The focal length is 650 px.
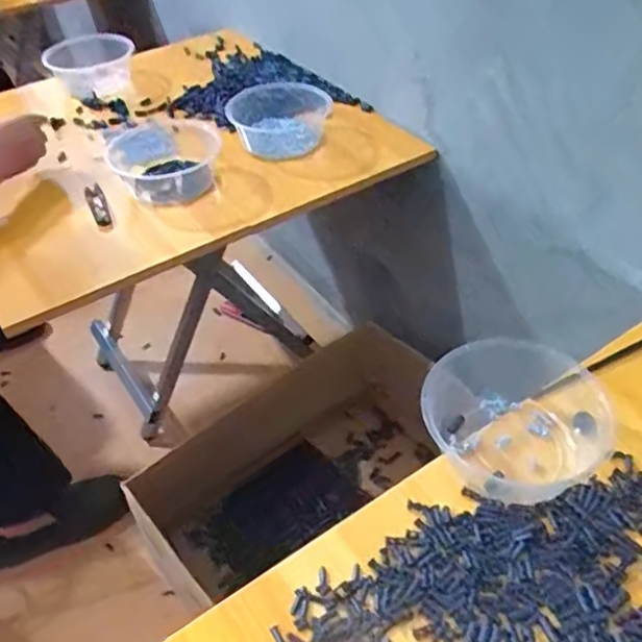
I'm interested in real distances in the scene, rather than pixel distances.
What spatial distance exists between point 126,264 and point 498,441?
67.1cm

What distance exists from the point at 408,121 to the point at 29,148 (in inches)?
21.53

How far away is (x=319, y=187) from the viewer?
841 mm

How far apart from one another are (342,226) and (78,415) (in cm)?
64.7

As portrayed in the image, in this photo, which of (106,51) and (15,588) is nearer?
(15,588)

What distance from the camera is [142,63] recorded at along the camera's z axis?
1145mm

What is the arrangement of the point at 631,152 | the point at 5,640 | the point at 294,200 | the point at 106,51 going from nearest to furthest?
the point at 631,152 → the point at 294,200 → the point at 5,640 → the point at 106,51

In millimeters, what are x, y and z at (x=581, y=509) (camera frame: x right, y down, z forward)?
(197, 143, 494)

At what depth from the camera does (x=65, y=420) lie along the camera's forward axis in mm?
1278

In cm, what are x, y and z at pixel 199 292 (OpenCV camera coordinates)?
(-20.3, -4.8, 108.6)

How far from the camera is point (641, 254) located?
662mm

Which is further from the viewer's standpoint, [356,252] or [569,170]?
[356,252]

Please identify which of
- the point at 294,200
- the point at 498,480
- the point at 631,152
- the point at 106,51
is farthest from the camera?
the point at 106,51

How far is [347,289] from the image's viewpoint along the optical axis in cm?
143.7

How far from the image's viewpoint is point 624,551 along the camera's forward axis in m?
0.469

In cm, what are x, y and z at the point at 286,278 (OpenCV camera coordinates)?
(-7.7, -9.4, 144.4)

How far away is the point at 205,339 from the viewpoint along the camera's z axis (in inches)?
51.78

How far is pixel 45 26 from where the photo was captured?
177.9 cm

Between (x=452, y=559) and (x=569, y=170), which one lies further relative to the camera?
(x=569, y=170)

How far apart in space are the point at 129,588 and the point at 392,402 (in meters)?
0.507

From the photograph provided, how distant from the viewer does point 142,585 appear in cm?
100.3

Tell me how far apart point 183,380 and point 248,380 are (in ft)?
0.413

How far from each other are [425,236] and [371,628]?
0.986 metres
